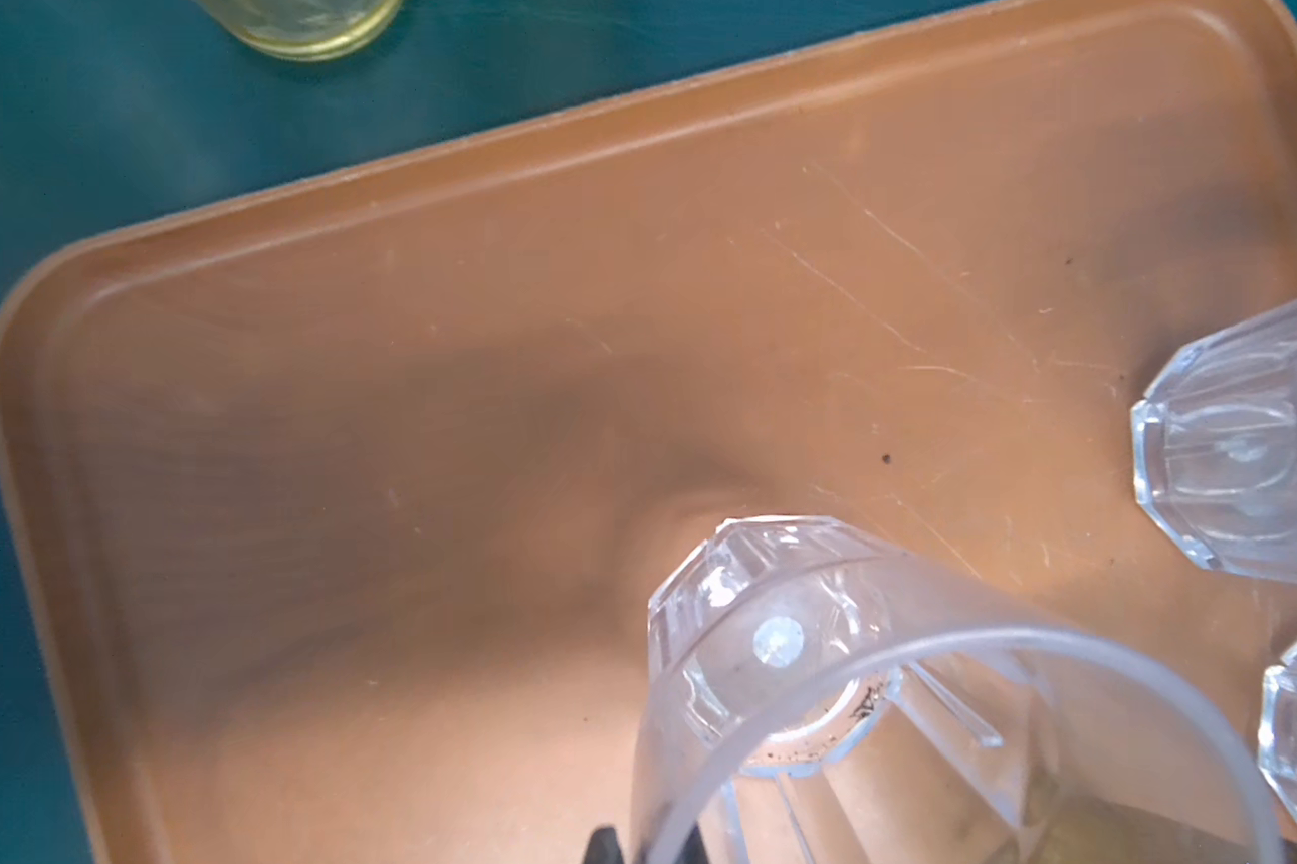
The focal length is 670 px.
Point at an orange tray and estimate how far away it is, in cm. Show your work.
Location: (381, 409)
Endpoints: (52, 687), (1129, 402)
Apparent size = √((1129 - 52)² + (687 - 402)²) = 1114 px
Real size ≈ 30.7 cm
Distance from the camera = focal length × real size / apparent size = 670 × 30.7 / 1114 = 18.5 cm
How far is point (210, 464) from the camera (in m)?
0.180
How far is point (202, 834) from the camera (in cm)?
17.4
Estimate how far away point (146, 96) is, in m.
0.187
